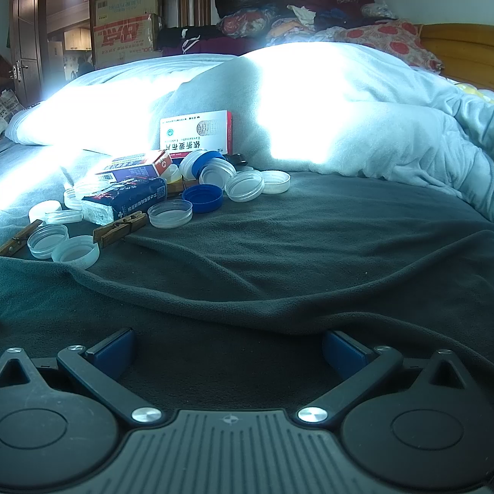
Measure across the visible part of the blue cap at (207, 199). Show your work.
Real span: about 4.0 cm
Opposite edges: (182, 199), (223, 199)
Span in pixels = 223 - 182 = 41 px
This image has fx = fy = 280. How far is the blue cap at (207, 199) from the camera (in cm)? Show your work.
Depth = focal length * real span / span in pixels = 280 * 4.0 / 41 = 27.3 cm
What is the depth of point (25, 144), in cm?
59.7
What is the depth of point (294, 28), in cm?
116.5
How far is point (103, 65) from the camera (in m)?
1.291
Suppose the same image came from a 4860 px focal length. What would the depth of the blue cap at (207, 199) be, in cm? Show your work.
Depth = focal length * real span / span in pixels = 4860 * 4.0 / 41 = 474.1 cm
